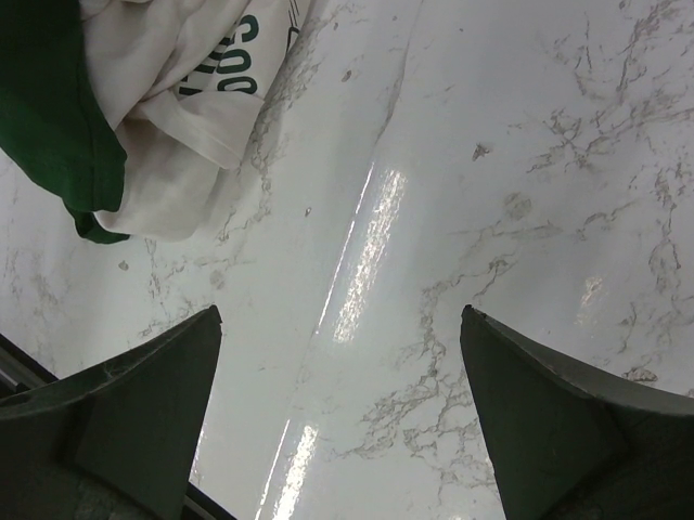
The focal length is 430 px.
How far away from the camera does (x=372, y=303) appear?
244mm

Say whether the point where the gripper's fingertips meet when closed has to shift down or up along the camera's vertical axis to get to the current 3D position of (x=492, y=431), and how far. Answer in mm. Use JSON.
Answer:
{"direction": "down", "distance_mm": 27}

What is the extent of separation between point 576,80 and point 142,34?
0.214 meters

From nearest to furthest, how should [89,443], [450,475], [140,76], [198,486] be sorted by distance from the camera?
[89,443] < [140,76] < [450,475] < [198,486]

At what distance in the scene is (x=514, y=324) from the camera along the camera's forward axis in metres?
0.213

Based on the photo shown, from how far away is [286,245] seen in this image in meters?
0.263

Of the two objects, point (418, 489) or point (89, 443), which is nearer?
point (89, 443)

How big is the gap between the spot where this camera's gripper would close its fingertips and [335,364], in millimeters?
118

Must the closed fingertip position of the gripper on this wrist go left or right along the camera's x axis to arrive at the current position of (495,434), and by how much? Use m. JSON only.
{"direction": "right", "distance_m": 0.043}

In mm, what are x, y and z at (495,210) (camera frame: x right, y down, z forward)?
(74, -25, 209)

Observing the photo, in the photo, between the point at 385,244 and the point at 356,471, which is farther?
the point at 356,471

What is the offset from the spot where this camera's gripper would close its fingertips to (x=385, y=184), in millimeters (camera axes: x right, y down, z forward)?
(24, -62, 82)

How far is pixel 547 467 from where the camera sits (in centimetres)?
8.7

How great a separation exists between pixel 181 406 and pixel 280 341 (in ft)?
0.531

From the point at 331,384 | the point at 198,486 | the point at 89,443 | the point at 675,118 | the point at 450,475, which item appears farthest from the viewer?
the point at 198,486

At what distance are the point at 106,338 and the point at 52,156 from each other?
198 millimetres

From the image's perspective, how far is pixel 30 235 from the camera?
373mm

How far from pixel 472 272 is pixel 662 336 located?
0.284ft

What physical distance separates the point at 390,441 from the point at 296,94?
21.2cm

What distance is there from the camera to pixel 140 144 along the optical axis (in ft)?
0.770

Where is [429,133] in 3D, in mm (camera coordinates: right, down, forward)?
(44, -65, 217)

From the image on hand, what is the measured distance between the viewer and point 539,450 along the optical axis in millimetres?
90

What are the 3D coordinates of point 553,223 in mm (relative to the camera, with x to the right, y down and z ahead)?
(99, -18, 199)

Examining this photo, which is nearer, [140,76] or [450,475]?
[140,76]

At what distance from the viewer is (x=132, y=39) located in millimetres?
215

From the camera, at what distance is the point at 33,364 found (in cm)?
40.1

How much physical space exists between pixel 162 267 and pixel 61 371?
0.173 meters
